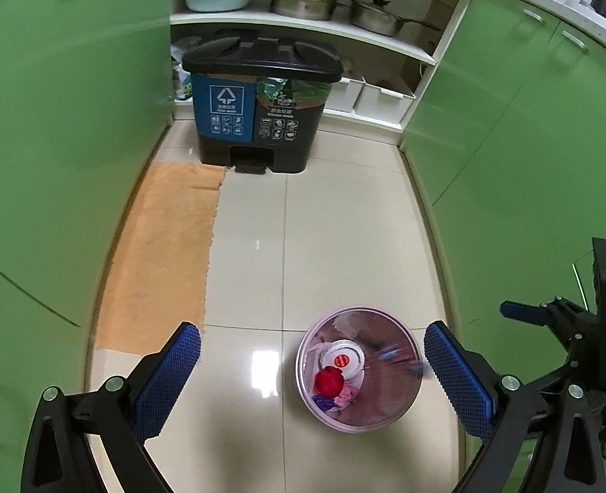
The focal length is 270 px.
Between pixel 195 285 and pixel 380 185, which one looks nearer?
pixel 195 285

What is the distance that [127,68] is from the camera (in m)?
0.459

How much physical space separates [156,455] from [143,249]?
0.512 meters

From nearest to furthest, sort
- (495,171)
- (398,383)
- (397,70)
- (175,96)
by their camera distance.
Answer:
(398,383) < (495,171) < (175,96) < (397,70)

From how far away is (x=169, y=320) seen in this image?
1.820ft

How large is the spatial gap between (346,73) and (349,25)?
22.0cm

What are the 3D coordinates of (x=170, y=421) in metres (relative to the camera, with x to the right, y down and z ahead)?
(-0.288, 0.370, 0.438)

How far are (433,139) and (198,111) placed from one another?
2.425 ft

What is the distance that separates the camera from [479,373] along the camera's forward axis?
0.065m

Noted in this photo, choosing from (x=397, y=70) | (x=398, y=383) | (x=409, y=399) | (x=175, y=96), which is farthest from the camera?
(x=397, y=70)

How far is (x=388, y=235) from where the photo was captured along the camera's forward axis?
0.792 metres

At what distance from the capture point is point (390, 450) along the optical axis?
1.546 feet

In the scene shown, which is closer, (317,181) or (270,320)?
(270,320)

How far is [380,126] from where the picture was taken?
98.6cm

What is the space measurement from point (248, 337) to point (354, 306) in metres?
0.267

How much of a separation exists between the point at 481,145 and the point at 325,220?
1.616 feet

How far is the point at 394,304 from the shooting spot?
67.6 cm

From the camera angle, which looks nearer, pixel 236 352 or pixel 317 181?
pixel 236 352

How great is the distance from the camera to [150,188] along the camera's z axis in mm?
728

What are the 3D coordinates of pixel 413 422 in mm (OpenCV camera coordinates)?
(264, 426, 512)

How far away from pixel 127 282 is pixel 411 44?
124.5 cm

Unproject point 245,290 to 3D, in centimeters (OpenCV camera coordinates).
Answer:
(-13.6, 10.4, 63.0)

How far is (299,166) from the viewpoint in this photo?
33.19 inches
